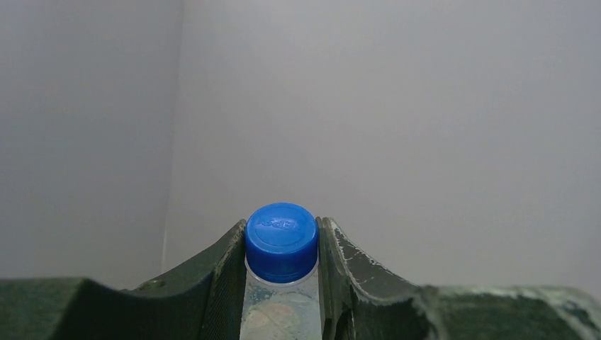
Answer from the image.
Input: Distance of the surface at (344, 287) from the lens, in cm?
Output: 7.6 cm or so.
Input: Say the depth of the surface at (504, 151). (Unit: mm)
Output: Depth: 449 mm.
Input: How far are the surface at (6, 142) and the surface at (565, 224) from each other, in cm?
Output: roughly 73.4 cm
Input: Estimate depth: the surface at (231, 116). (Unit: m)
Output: Its depth is about 0.560 m.
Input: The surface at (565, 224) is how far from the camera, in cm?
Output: That's 44.8 cm.
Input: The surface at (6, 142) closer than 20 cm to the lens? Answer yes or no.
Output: No
